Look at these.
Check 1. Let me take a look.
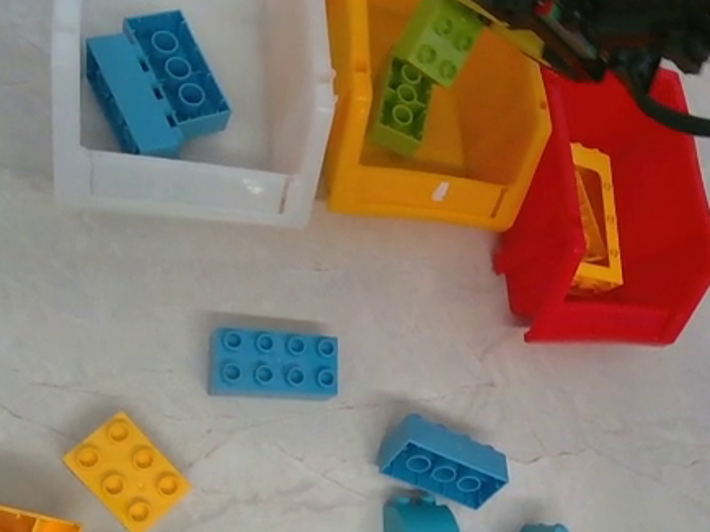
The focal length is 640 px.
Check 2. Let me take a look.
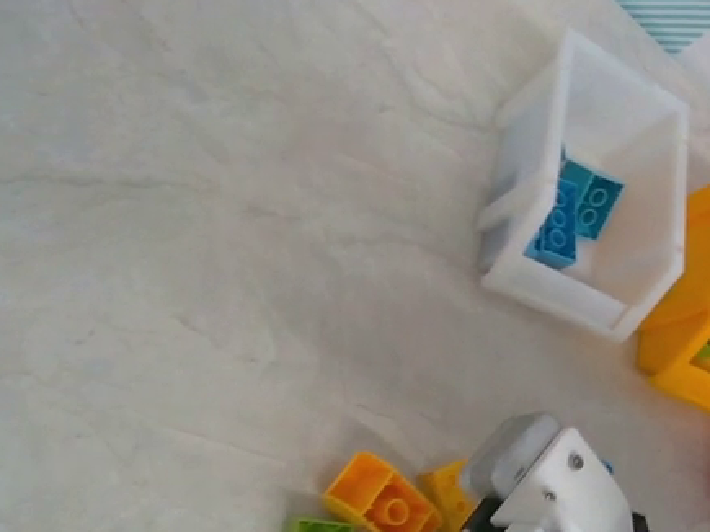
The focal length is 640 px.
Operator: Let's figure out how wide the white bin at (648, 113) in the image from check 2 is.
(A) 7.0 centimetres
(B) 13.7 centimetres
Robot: (B)
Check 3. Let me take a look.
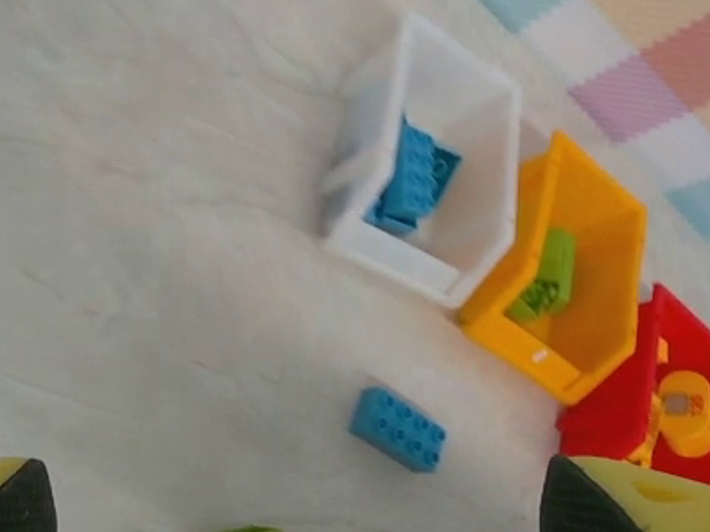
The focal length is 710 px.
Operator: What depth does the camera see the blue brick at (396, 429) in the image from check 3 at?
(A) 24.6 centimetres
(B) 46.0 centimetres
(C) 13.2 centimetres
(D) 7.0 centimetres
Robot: (B)
